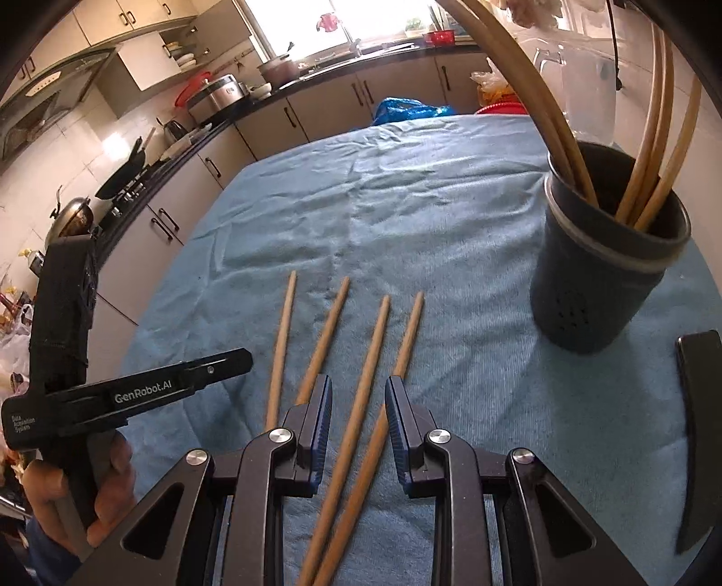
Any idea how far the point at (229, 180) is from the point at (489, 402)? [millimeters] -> 1464 mm.
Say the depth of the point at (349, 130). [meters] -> 1.163 m.
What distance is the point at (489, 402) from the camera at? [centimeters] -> 13.6 cm.
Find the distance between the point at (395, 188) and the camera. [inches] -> 10.7 in.
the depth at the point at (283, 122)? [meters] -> 1.153 m.
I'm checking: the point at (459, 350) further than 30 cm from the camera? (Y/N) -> N.
